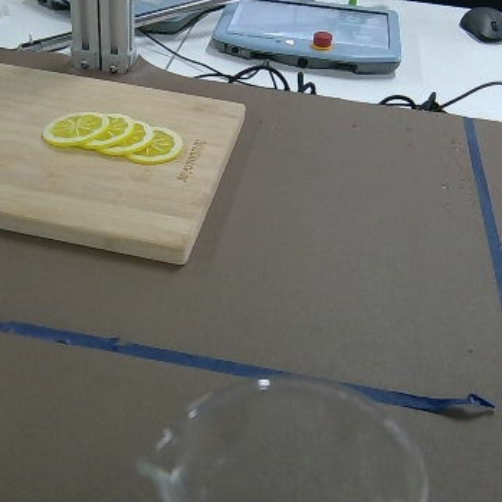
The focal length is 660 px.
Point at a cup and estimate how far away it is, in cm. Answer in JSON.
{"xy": [288, 484], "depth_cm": 19.1}
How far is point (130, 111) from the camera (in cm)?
63.9
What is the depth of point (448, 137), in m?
0.68
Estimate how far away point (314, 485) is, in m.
0.19
